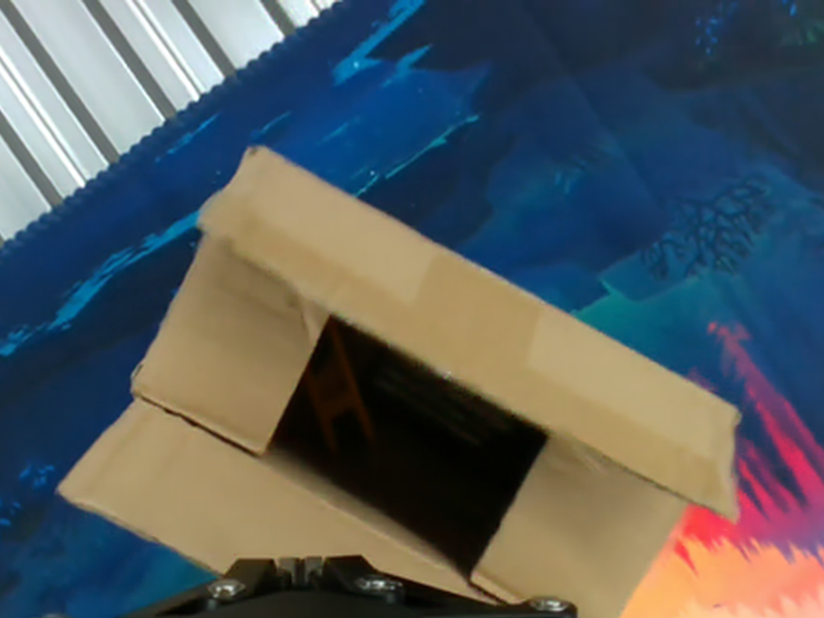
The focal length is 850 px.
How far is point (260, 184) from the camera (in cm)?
31.2
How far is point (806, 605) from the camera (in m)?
0.46
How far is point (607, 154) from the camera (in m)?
0.46
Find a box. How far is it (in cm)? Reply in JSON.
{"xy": [385, 414], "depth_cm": 44.9}
